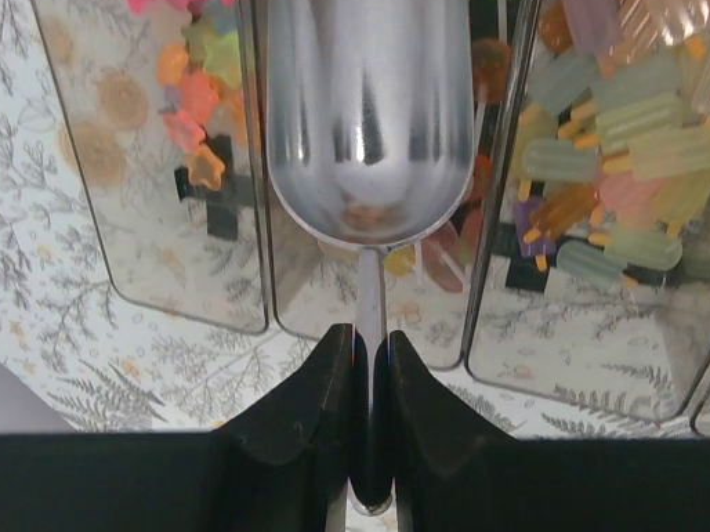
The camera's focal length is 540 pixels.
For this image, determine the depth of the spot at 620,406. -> The spot at 620,406 sits about 0.266 m away.
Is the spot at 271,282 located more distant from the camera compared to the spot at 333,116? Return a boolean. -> True
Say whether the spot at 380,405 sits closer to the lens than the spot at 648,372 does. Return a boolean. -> True
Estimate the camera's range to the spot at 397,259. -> Depth: 0.259 m.
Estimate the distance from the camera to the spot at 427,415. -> Maybe 0.085 m.
